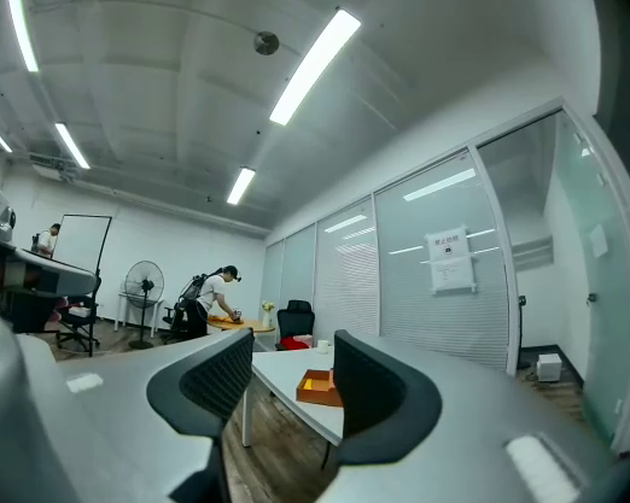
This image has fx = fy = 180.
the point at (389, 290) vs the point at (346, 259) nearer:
the point at (389, 290)
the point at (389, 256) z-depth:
1.71 m
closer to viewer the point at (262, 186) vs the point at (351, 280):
the point at (351, 280)
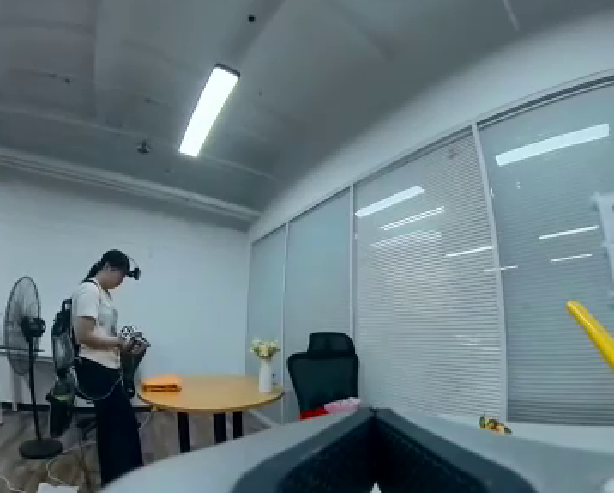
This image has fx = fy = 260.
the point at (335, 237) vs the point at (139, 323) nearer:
the point at (335, 237)
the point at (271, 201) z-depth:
3.48 m
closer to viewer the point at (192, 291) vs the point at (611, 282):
the point at (611, 282)
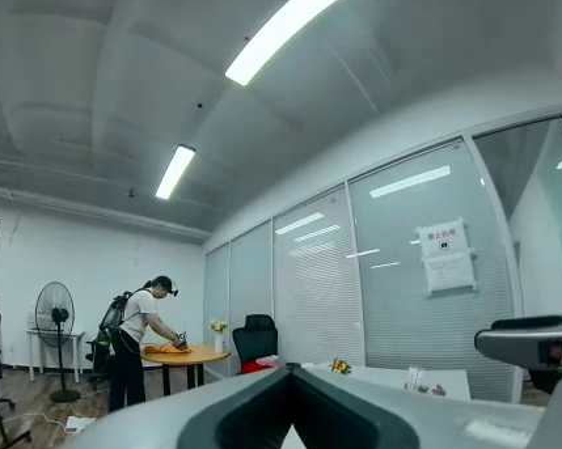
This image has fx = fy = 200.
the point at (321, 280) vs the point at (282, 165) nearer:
the point at (321, 280)
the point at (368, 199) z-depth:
1.65 m
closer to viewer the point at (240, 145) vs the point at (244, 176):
the point at (240, 145)
